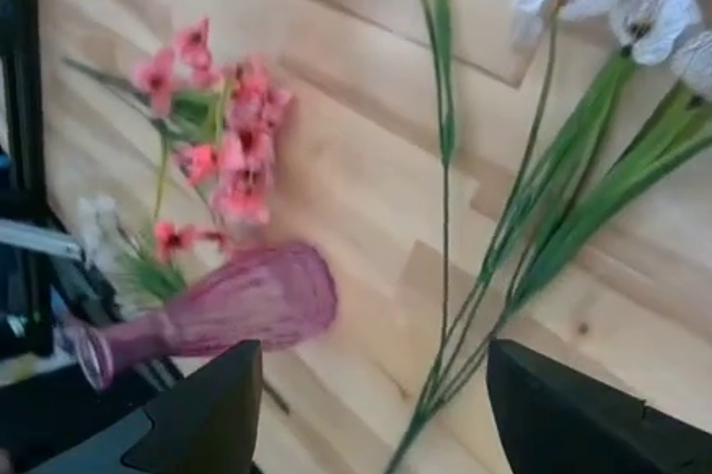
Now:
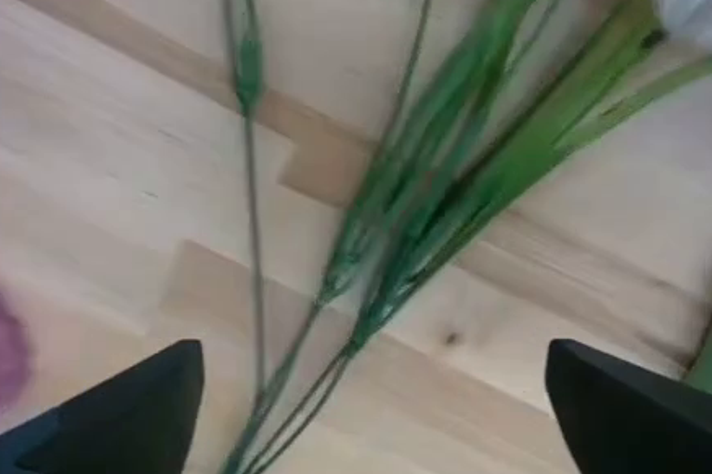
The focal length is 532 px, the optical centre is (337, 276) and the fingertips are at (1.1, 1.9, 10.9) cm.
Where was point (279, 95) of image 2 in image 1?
[475, 155]
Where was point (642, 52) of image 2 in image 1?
[695, 112]
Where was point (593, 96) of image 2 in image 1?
[667, 143]
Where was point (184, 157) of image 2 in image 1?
[418, 189]
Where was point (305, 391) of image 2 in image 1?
[475, 348]
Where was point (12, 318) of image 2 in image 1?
[330, 278]
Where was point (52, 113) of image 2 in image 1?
[360, 165]
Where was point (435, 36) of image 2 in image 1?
[555, 110]
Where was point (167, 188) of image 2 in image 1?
[410, 208]
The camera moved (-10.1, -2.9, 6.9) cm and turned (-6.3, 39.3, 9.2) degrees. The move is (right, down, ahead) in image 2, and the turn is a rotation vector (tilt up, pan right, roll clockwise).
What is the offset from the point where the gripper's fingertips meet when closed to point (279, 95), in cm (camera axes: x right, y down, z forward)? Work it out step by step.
In image 1: (475, 155)
Lens distortion: small
With the camera's turn undone = (475, 155) rotated by (6.3, -39.3, -9.2) degrees = (60, 86)
Disparity in x = 60 - 279 = -219 px
Pixels from centre = 60 - 337 = -277 px
Depth = (focal length × move right - pixels from centre × move ahead) / disparity = (532 × (-10.1) - (-277) × 6.9) / (-219) = (-5373.2 - (-1911.3)) / (-219) = -3461.9 / (-219) = 15.8 cm
Right of the camera = (x - centre x) × depth / focal length = (279 - 337) × 15.8 / 532 = -1.7 cm
Down from the camera = (y - centre y) × depth / focal length = (95 - 276) × 15.8 / 532 = -5.4 cm
From the fingertips = (right, down, depth) - fingertips = (-1.7, -5.4, 15.8) - (1.1, 1.9, 10.9) = (-2.8, -7.3, 4.9) cm
Between the fingers? no
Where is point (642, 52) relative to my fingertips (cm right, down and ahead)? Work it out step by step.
In image 1: (695, 112)
Lens distortion: small
With the camera's turn undone = (695, 112) rotated by (6.3, -39.3, -9.2) degrees = (263, 55)
Disparity in x = 263 - 642 = -379 px
Pixels from centre = 263 - 337 = -74 px
Depth = (focal length × move right - pixels from centre × move ahead) / disparity = (532 × (-10.1) - (-74) × 6.9) / (-379) = (-5373.2 - (-510.6)) / (-379) = -4862.6 / (-379) = 12.8 cm
Right of the camera ≈ 7.5 cm
Down from the camera ≈ -5.5 cm
From the fingertips = (right, down, depth) - fingertips = (7.5, -5.5, 12.8) - (1.1, 1.9, 10.9) = (6.4, -7.4, 1.9) cm
Between the fingers? no
